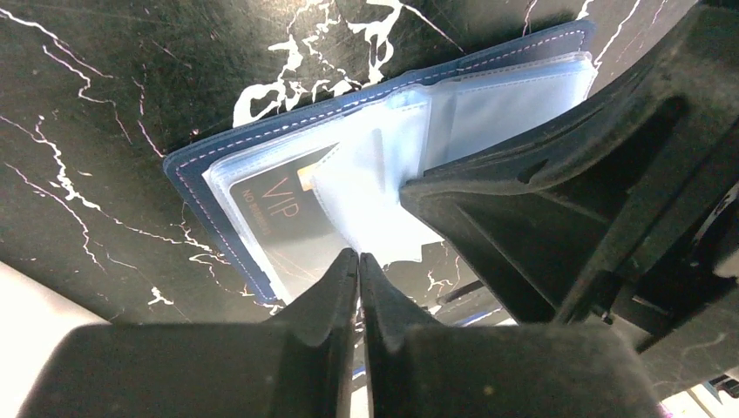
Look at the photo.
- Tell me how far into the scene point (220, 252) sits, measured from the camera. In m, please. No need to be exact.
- 0.16 m.
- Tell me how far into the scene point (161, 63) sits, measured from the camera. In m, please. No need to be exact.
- 0.09 m.
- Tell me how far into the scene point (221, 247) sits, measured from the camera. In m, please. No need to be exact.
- 0.15 m.
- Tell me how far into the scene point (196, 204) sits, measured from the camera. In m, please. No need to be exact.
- 0.13 m.
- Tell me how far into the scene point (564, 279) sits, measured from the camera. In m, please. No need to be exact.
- 0.11 m.
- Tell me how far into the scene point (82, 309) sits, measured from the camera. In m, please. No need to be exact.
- 0.15 m.
